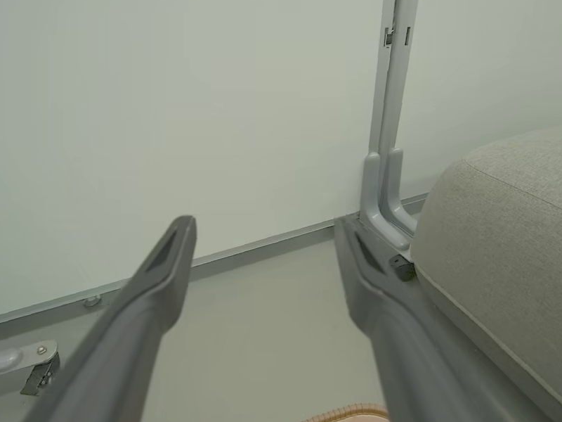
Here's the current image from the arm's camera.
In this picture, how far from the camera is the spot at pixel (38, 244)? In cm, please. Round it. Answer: 56 cm
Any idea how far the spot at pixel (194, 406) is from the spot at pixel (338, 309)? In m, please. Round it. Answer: 0.32 m
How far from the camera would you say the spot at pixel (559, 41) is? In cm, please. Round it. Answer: 87 cm
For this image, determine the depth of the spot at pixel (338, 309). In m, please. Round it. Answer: 0.70 m
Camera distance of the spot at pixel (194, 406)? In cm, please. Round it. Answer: 53 cm
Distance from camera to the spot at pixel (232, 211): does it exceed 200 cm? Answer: No
